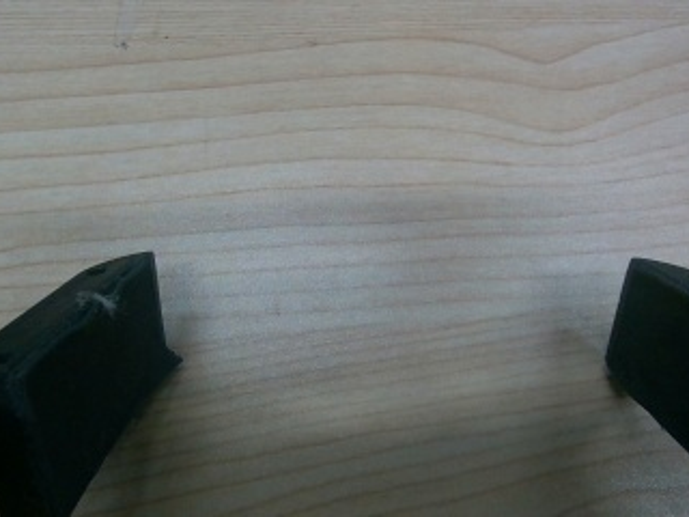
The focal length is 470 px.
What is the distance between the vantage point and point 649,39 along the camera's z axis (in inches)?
5.39

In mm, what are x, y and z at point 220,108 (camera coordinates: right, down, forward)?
(-33, -40, 125)

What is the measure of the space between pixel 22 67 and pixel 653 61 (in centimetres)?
18.0

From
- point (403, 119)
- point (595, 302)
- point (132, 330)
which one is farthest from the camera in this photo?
point (403, 119)

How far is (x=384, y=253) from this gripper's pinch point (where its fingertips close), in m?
0.011

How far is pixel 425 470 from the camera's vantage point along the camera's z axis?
0.088 metres

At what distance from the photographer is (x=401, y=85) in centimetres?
12.9

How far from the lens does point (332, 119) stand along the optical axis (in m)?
0.124

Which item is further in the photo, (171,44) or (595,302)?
(171,44)

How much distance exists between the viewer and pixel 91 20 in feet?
0.458

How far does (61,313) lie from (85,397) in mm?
12

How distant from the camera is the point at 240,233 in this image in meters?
0.109

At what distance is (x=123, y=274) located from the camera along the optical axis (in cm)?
7.4

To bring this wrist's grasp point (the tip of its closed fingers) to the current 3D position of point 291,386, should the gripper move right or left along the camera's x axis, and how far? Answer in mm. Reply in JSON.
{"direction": "left", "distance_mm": 20}

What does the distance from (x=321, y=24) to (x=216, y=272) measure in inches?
3.29

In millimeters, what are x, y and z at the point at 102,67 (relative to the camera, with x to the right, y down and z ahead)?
(-69, -54, 131)

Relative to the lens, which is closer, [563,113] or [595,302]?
[595,302]

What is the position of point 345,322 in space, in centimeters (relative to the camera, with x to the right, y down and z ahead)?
(0.0, 1.4, 10.1)

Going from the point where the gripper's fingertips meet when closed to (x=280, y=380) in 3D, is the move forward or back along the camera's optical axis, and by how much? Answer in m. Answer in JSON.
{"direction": "back", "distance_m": 0.018}

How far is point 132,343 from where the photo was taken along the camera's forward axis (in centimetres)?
7.3

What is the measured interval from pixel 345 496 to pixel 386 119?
90mm

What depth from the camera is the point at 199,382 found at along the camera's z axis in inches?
3.75

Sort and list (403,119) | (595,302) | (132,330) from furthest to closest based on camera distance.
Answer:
(403,119), (595,302), (132,330)

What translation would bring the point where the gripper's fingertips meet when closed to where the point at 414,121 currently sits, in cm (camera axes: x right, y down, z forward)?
(0.9, -4.4, 1.0)

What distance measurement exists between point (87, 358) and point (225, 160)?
6.8cm

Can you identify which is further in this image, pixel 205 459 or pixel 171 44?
pixel 171 44

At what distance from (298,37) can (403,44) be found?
0.031m
